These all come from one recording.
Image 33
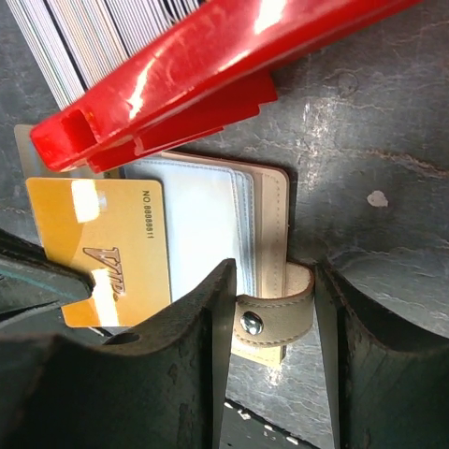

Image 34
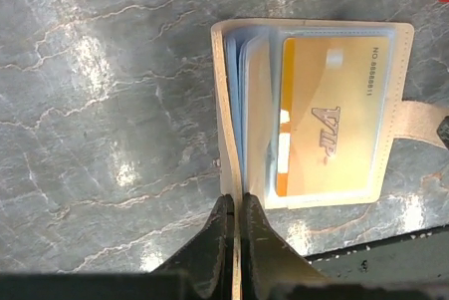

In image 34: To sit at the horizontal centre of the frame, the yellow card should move left.
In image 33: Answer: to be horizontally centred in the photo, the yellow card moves right.
